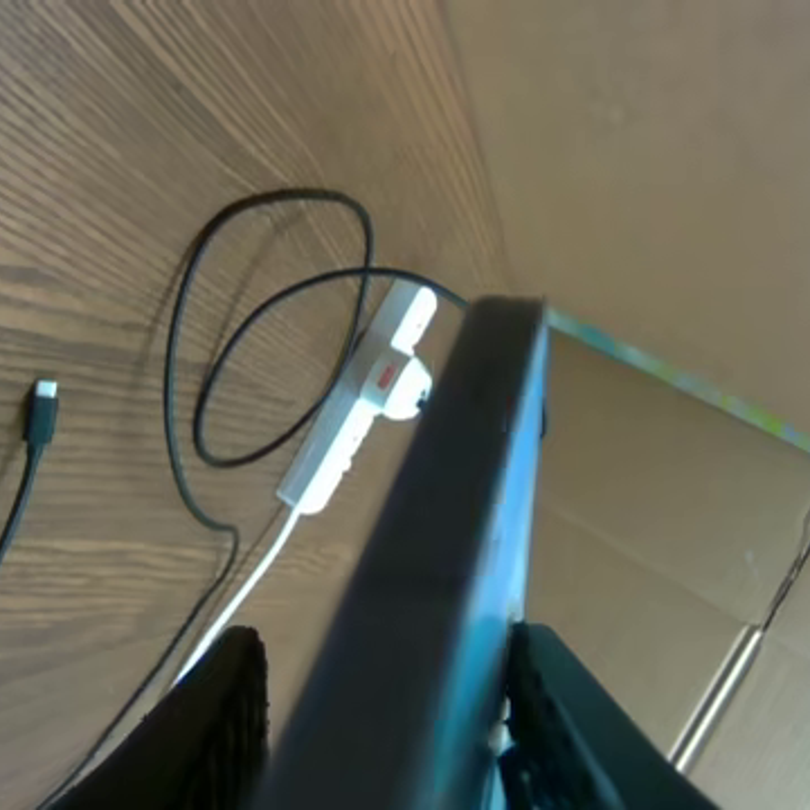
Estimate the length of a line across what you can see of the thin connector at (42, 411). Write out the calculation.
True size ~ 2.9 cm
Opposite edges: (37, 447), (47, 380)
Size in pixels = sqrt((47 - 37)**2 + (447 - 380)**2) = 68 px
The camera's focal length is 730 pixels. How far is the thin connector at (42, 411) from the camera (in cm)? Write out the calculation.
Distance from the camera = focal length * true size / size in pixels = 730 * 2.9 / 68 = 31.1 cm
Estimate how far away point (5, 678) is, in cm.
39.4
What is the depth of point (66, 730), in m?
0.479
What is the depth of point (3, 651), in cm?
38.1
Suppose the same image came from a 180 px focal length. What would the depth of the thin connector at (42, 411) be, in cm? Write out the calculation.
Distance from the camera = focal length * true size / size in pixels = 180 * 2.9 / 68 = 7.7 cm
